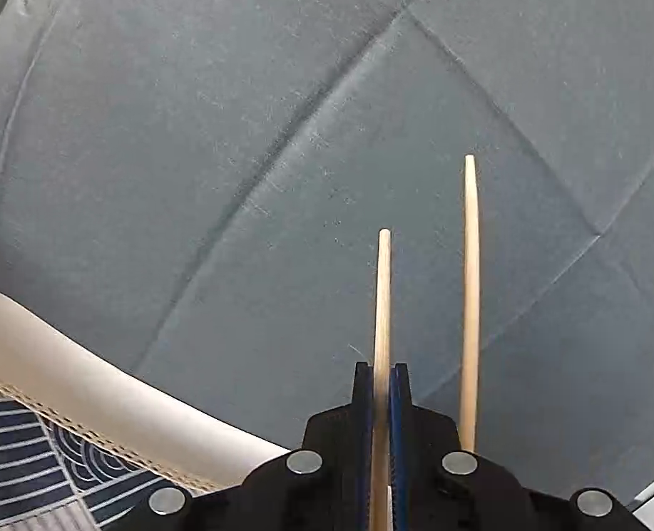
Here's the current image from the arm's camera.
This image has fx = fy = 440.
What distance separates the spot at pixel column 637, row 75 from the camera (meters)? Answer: 0.21 meters
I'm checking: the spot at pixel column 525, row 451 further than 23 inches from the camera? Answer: no
